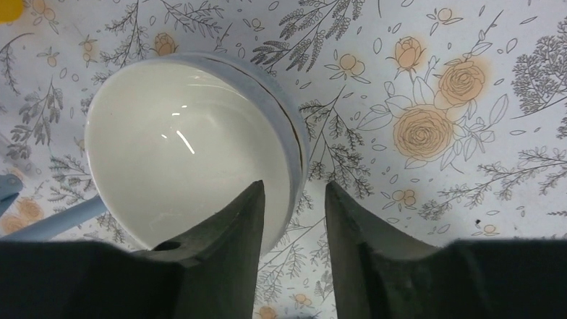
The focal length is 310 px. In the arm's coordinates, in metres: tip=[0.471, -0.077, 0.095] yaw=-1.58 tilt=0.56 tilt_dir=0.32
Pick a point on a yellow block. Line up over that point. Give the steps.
Yellow block: pixel (4, 1)
Where the gripper would land: (297, 180)
Gap right in the picture: about -0.230 m
Gap up in the picture: about 0.094 m
Picture right, in the arm's axes = (cos(yaw), sin(yaw)) = (cos(-1.58), sin(-1.58)) = (-0.009, -1.000)
Picture up, in the arm's axes = (-sin(yaw), cos(yaw)) = (1.000, -0.009)
Move = gap right * picture right + gap up * picture up = -0.230 * (-0.009, -1.000) + 0.094 * (1.000, -0.009) = (0.096, 0.229) m
New position = tip + move = (0.471, -0.077) + (0.096, 0.229) = (0.567, 0.152) m
Distance to move = sqrt(0.096^2 + 0.229^2) = 0.248 m
Lined up before the move (within 0.02 m)? 0.248 >= 0.02, so no
